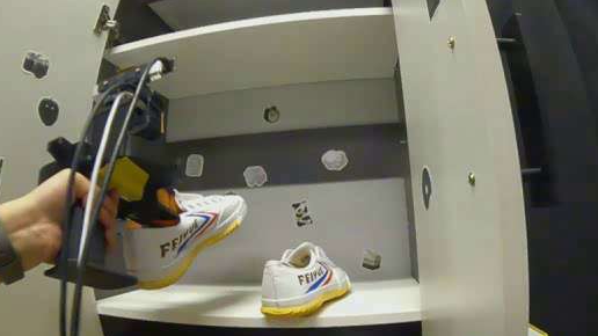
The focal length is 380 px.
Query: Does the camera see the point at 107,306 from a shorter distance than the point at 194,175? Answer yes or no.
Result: yes
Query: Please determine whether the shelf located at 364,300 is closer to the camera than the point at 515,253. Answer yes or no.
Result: no
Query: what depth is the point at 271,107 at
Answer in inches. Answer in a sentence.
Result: The z-distance from the camera to the point at 271,107 is 30.5 inches.
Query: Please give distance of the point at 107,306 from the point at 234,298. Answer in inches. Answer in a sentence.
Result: The point at 234,298 lies at a distance from the point at 107,306 of about 8.2 inches.
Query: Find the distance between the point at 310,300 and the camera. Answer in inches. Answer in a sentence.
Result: The distance between the lens and the point at 310,300 is 16.5 inches.
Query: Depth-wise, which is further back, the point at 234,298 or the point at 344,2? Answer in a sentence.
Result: Between the point at 234,298 and the point at 344,2, the greater distance from the camera belongs to the point at 344,2.
